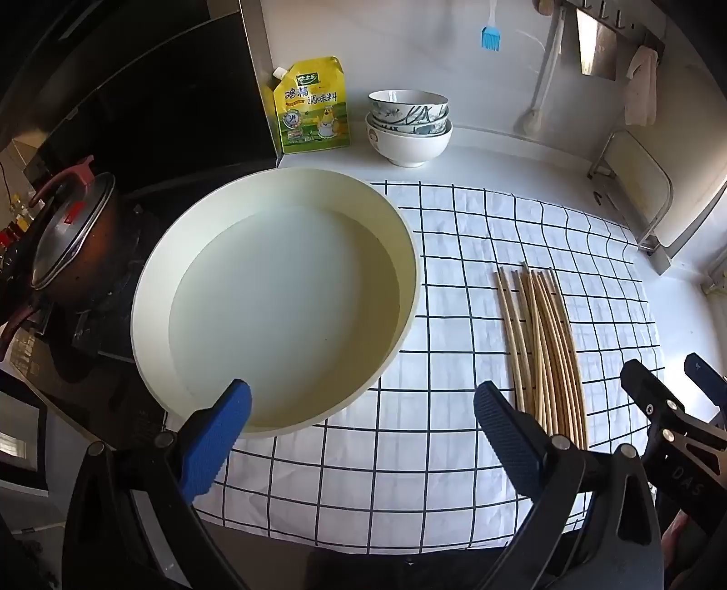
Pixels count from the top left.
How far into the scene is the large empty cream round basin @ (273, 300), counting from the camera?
27.0 cm.
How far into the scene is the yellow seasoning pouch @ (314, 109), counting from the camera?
38.5 cm.
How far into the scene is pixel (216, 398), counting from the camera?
22.3 cm.
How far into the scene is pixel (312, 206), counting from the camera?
32.5 cm.
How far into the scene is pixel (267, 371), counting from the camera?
23.6 cm.
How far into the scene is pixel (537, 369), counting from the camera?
24.3 cm.
